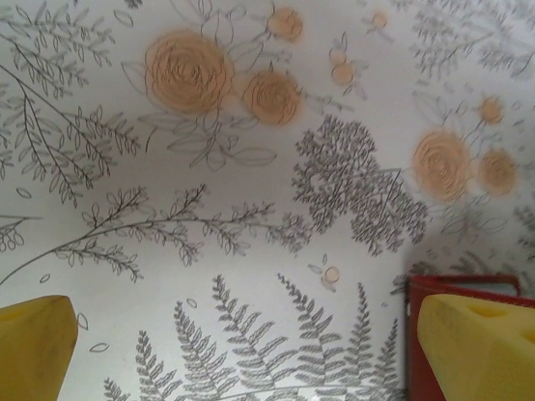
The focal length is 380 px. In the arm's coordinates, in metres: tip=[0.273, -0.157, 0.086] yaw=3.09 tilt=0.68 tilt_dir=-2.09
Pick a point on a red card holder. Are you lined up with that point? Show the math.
Red card holder: pixel (423, 388)
Where the gripper would land if lowered straight down: (201, 276)
Offset right in the image ≈ 0.105 m
Offset up in the image ≈ -0.057 m
Image right, in the arm's axes = (cos(yaw), sin(yaw)) = (cos(3.09), sin(3.09)) = (-0.999, 0.052)
Image up, in the arm's axes = (-sin(yaw), cos(yaw)) = (-0.052, -0.999)
Move = offset right × image right + offset up × image up = 0.105 × (-0.999, 0.052) + (-0.057) × (-0.052, -0.999) = (-0.102, 0.062) m
Target = tip + move = (0.273, -0.157) + (-0.102, 0.062) = (0.171, -0.095) m
Distance to move = √((-0.102)² + 0.062²) = 0.119 m
Lined up (within 0.02 m)? 0.119 ≥ 0.02, so no
